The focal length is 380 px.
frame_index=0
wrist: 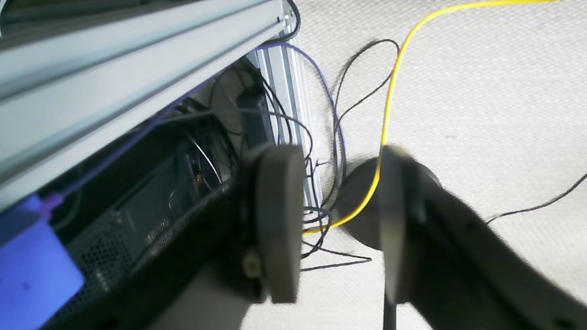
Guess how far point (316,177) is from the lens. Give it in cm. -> Somewhere near 79.6 cm.
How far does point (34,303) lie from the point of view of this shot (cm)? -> 16.7 cm.
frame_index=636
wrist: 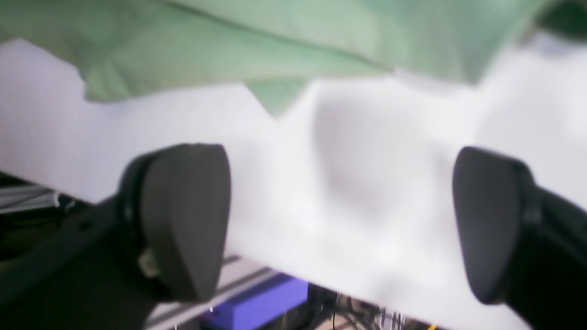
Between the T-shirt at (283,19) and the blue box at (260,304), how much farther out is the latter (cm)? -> 20.9 cm farther.
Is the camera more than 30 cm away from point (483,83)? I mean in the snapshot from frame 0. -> Yes
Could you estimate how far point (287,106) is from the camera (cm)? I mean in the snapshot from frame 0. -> Somewhere near 69.3 cm.
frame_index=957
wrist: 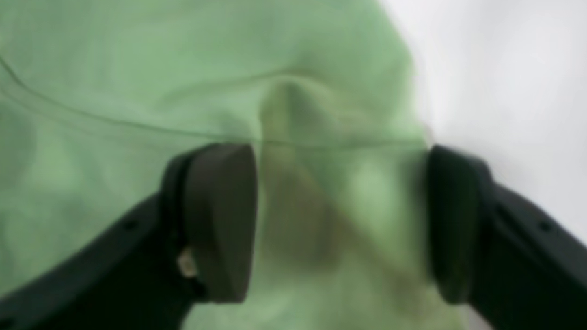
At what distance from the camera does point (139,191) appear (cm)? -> Its depth is about 13.2 cm.
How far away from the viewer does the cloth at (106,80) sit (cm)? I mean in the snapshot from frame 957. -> Roughly 13.4 cm.
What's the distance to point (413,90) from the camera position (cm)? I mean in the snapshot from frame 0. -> I'd say 66.3 cm.
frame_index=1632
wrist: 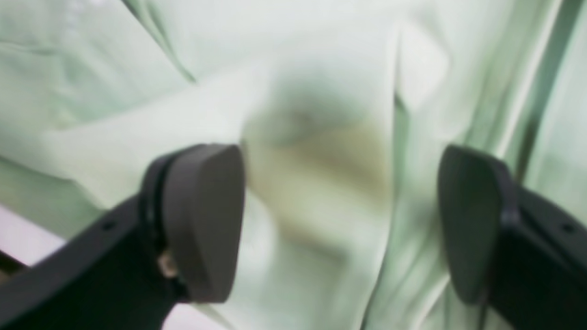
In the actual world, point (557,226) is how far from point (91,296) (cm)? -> ~8.5 cm
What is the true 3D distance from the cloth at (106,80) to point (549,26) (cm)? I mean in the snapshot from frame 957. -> Approximately 14.5 cm.
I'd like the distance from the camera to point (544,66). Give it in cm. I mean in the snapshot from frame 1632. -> 11.2 cm, roughly.
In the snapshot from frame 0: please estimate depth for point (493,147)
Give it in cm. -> The depth is 67.0 cm.
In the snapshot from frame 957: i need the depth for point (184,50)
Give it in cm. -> I'd estimate 12.7 cm.
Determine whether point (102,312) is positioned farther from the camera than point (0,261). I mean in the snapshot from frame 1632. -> No
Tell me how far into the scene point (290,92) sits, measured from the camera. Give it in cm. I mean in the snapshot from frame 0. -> Roughly 68.4 cm.
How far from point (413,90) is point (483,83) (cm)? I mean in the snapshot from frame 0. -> approx 11.9 cm
